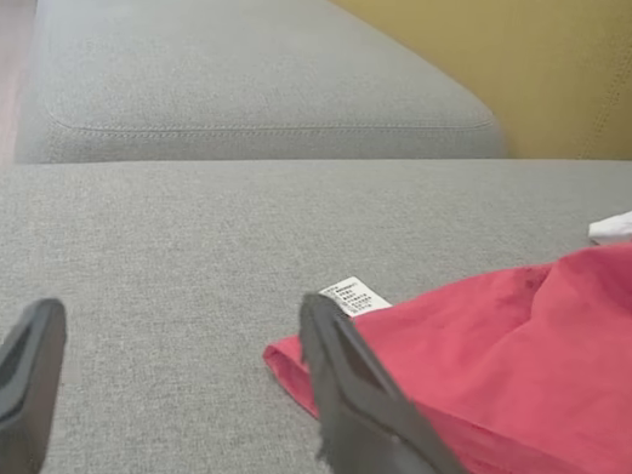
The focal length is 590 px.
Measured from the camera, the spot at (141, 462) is 21 centimeters away.
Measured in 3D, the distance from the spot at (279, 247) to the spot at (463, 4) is 68 centimeters.
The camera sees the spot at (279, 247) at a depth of 35 centimeters.
